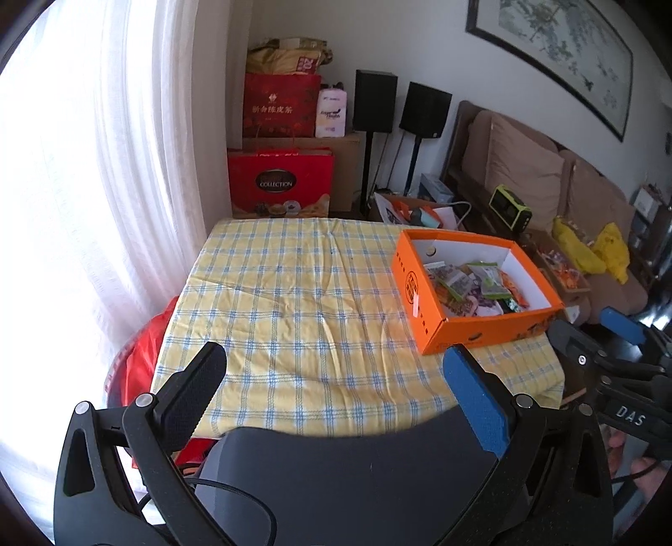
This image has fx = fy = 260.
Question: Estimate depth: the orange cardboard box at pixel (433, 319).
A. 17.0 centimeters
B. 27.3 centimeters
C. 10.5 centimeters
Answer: B

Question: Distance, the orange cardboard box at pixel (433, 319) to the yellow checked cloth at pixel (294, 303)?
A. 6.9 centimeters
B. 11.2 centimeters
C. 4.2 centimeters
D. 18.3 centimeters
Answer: D

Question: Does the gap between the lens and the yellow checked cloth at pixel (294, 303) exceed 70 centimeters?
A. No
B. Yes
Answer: A

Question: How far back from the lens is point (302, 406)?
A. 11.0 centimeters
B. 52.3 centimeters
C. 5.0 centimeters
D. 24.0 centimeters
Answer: D

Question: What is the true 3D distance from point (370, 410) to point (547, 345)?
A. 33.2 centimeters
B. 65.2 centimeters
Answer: A

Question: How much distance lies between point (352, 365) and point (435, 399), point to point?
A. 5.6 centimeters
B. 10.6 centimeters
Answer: B

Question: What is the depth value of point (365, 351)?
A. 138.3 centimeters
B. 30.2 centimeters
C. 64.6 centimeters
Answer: B

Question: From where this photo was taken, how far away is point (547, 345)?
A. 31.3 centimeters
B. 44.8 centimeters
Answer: A

